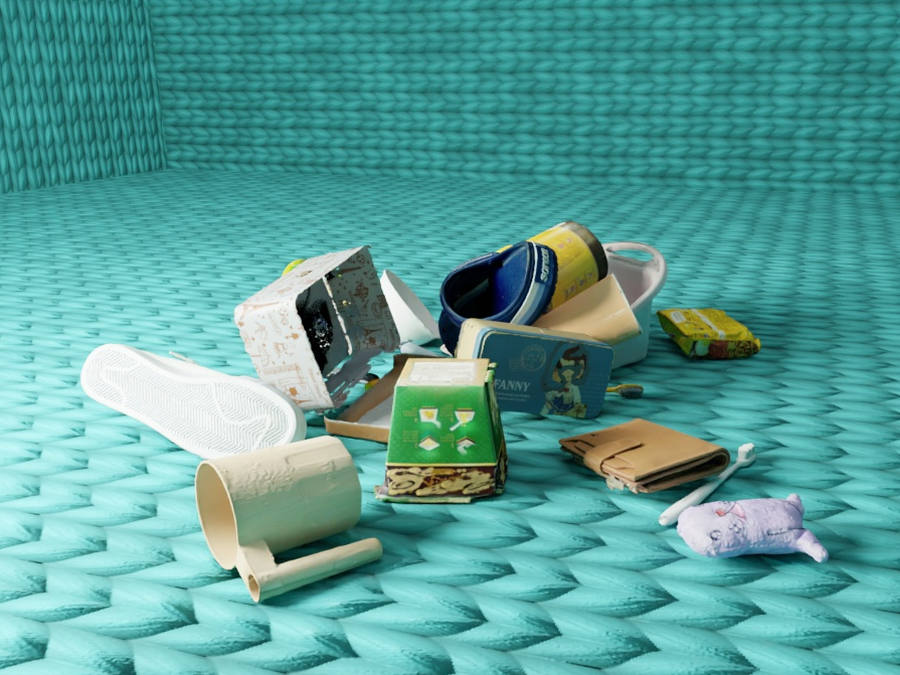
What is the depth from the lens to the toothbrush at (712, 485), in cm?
82.4
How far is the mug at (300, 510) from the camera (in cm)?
70.9
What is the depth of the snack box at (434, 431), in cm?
84.1
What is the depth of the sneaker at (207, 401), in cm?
92.2
